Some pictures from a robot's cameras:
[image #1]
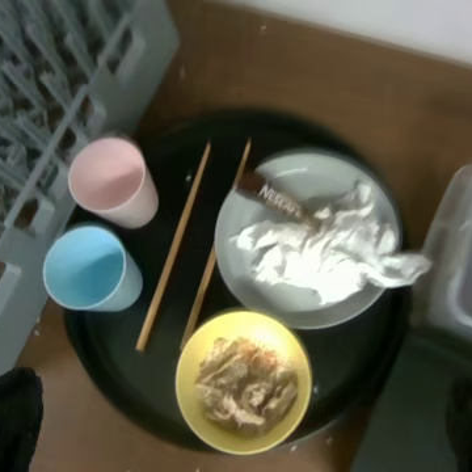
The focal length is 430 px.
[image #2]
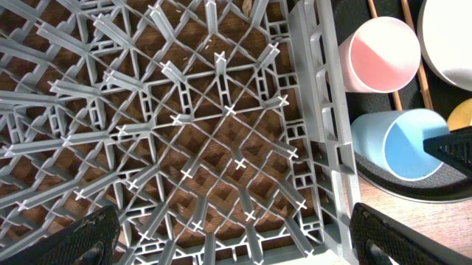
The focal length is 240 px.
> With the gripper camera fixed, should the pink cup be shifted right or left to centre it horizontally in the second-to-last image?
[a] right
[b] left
[a]
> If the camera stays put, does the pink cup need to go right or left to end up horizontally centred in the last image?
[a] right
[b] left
[b]
